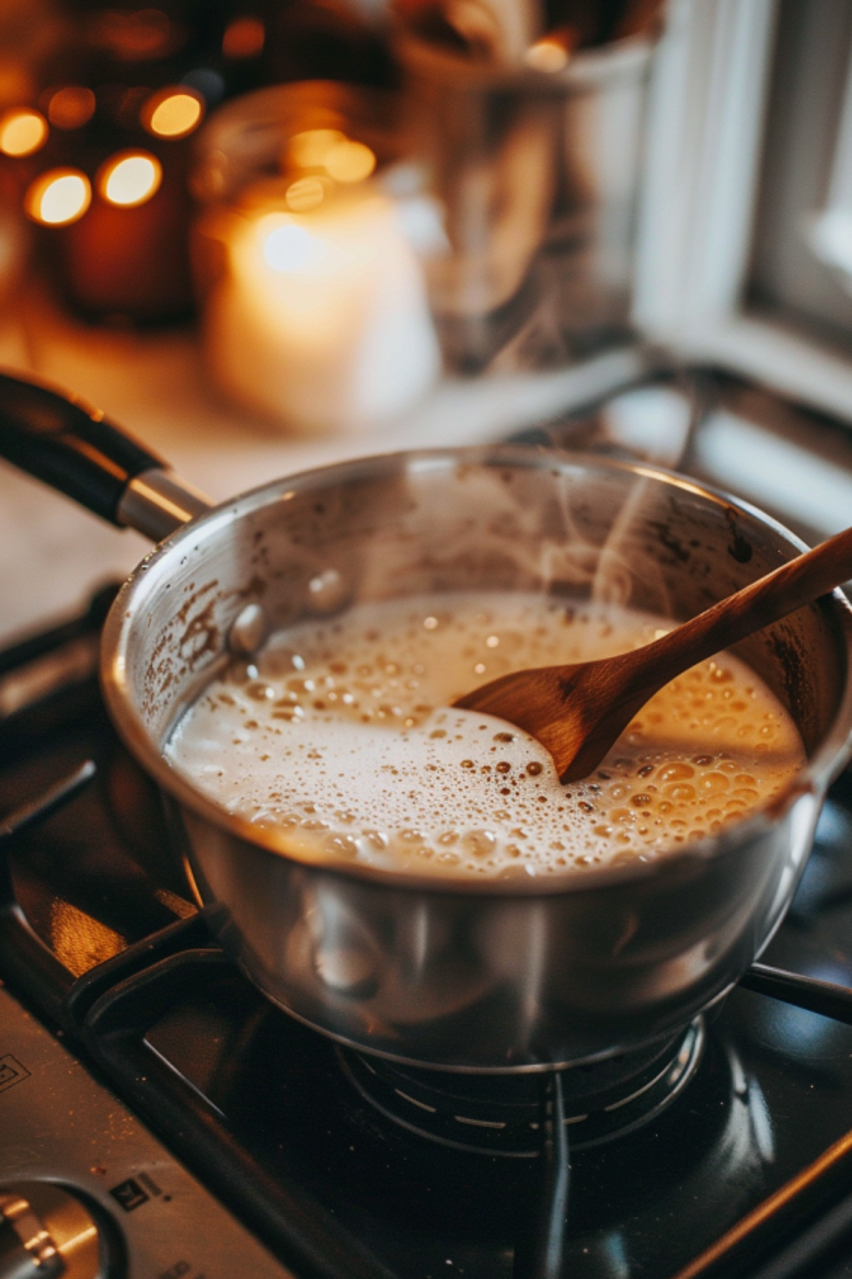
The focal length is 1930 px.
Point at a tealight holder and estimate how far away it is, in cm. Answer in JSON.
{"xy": [309, 260], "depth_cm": 67.5}
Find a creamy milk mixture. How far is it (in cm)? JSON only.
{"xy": [475, 771], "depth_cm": 49.6}
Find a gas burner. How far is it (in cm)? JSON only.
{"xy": [521, 1097], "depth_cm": 45.4}
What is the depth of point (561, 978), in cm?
40.5
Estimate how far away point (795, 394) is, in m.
0.71
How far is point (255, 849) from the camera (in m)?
0.40
